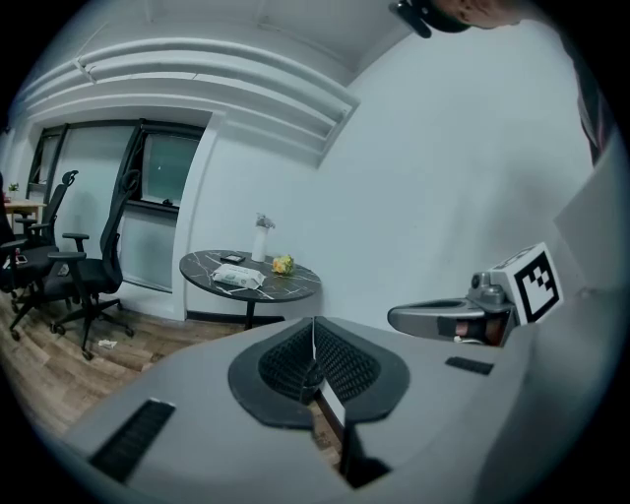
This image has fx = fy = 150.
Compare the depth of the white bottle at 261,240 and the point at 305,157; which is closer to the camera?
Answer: white bottle at 261,240
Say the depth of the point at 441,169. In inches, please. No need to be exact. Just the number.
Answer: 15
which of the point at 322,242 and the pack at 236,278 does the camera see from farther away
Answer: point at 322,242
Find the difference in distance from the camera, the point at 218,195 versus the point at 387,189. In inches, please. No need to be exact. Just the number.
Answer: 17
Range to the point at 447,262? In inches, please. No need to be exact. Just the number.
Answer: 14
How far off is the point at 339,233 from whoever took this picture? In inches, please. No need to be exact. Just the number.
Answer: 34
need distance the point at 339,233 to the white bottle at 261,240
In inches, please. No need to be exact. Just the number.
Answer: 21
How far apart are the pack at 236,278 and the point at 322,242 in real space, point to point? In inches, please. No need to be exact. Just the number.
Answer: 25
